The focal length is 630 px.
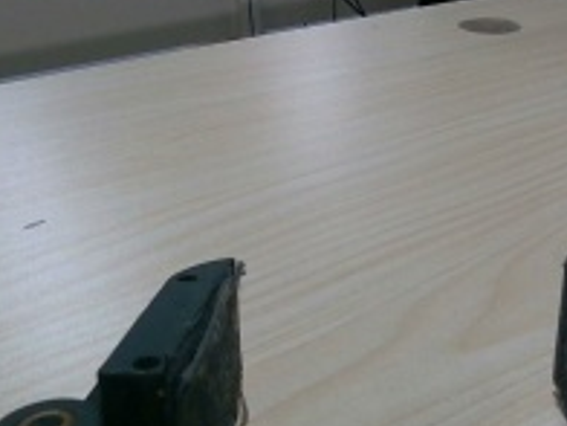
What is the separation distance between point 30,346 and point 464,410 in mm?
130

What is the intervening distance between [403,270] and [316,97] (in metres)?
0.18

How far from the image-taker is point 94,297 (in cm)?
21.6

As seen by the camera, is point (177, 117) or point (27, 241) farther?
point (177, 117)

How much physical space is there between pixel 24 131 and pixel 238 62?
148 millimetres

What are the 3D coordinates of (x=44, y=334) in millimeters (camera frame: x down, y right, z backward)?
(38, -73, -201)

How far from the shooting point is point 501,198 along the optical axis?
25.7 centimetres

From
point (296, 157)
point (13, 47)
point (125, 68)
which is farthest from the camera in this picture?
point (13, 47)

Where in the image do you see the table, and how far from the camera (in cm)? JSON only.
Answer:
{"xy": [490, 21], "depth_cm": 50.0}

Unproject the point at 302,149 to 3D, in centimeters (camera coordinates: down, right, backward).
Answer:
(-3.0, 1.0, -30.8)

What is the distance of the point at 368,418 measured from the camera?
0.16 meters

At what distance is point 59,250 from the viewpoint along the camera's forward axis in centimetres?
24.2

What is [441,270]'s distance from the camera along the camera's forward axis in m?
0.22

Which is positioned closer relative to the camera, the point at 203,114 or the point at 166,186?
the point at 166,186

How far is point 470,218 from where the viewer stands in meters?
0.24

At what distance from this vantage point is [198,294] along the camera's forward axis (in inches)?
3.54

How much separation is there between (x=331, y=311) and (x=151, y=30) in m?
1.50

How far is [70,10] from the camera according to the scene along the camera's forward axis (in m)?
1.49
